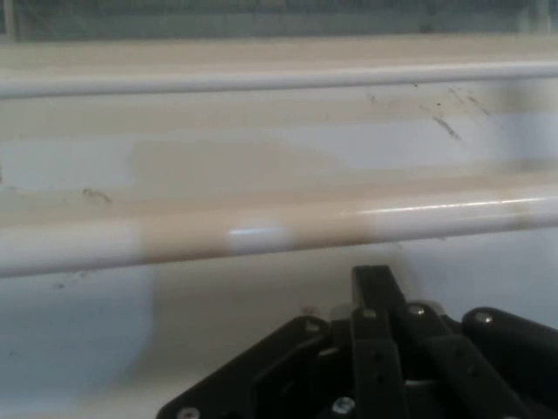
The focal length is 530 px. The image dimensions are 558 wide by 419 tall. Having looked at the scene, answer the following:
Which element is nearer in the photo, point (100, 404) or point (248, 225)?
point (248, 225)

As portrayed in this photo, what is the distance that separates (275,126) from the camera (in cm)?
33.2

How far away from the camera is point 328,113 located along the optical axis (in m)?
0.342

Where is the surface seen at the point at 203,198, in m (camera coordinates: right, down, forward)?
(-0.043, -0.006, 0.300)

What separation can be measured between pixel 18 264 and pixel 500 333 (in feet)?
0.412

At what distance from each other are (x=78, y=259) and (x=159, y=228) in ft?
0.075

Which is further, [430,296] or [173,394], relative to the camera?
[430,296]

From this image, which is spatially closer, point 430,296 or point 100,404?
point 100,404

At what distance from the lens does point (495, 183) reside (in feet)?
0.544

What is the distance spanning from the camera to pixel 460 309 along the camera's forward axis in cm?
27.9

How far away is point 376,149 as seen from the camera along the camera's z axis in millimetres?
330

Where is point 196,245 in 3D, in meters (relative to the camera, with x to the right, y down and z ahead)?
(-0.023, 0.010, 0.147)

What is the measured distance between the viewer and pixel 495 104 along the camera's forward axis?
35.9 centimetres

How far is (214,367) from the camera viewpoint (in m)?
0.252

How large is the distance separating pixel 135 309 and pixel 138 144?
0.103m

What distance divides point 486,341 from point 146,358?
0.550 ft

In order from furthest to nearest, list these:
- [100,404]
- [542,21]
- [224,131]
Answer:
[542,21] > [224,131] > [100,404]

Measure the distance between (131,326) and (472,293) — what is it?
17.8 cm

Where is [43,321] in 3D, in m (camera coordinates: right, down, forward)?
(-0.113, 0.054, 0.255)

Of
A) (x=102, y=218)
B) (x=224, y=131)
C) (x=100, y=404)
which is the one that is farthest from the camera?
(x=224, y=131)

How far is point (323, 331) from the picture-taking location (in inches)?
5.19

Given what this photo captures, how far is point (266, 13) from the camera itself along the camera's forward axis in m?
0.382
